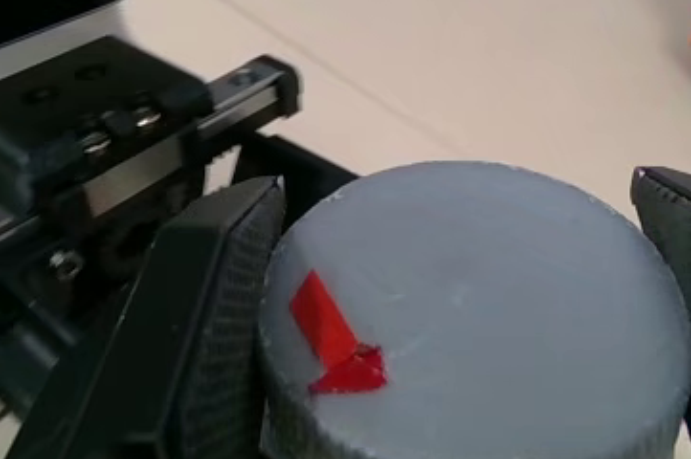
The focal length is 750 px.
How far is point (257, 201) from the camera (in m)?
0.090
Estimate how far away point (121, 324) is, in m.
0.066
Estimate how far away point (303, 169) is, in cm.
15.3
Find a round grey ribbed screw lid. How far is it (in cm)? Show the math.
Location: (479, 343)
Endpoints: (263, 353), (690, 353)
Size in pixels = 690 − 263 = 427 px
Real size ≈ 4.4 cm
Distance from the camera = focal length × real size / size in pixels = 750 × 4.4 / 427 = 7.7 cm
